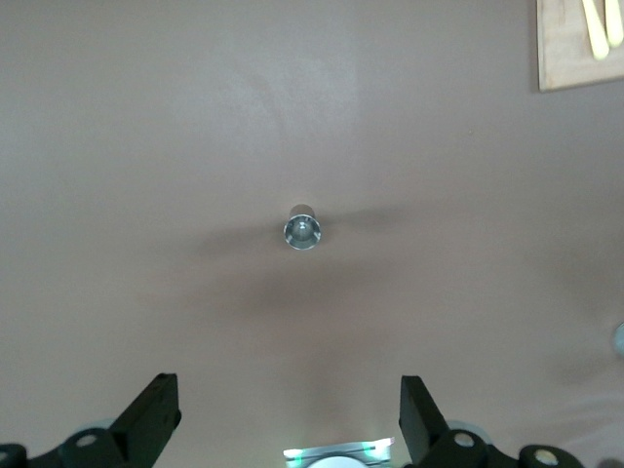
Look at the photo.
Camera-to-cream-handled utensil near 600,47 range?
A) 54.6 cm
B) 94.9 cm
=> A)
